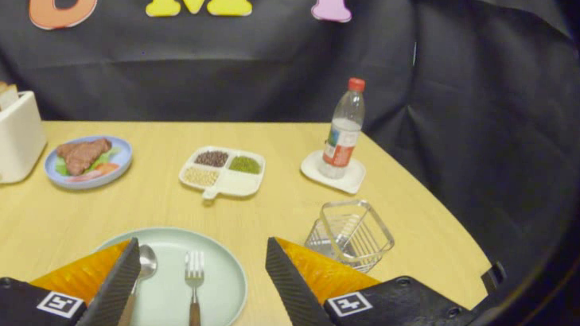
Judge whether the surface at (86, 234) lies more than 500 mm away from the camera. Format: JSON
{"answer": false}
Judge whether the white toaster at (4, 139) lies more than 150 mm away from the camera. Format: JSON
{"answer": true}
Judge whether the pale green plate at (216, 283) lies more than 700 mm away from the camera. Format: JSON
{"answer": false}
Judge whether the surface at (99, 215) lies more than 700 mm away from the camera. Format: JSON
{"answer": false}
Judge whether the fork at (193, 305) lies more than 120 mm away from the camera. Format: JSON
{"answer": true}
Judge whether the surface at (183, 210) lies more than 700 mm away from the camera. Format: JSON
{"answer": false}
